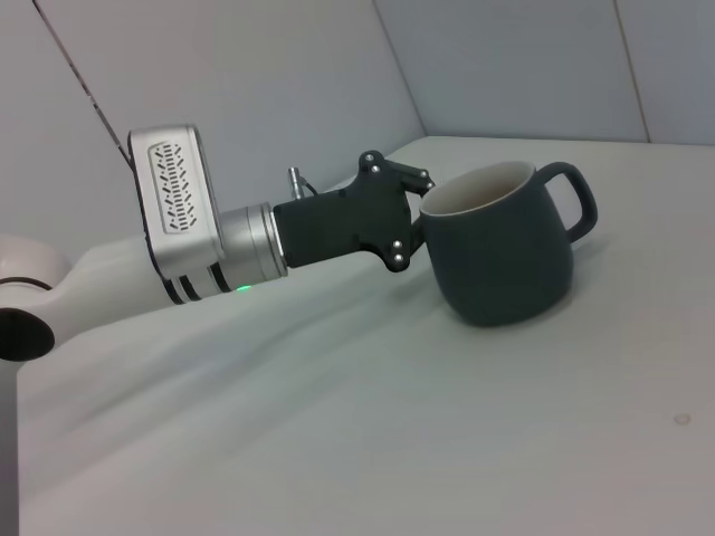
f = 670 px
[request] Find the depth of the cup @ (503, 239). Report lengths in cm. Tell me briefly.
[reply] The cup @ (503, 239) sits 44.1 cm from the camera.
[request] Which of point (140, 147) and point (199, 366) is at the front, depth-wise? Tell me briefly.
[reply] Comparing how far point (140, 147) and point (199, 366) are from the camera, the nearer is point (140, 147).
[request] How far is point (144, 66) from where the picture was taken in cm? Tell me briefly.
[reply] The estimated depth of point (144, 66) from the camera is 78.5 cm.
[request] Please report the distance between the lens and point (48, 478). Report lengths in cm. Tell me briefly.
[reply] The camera sees point (48, 478) at a depth of 52.4 cm.
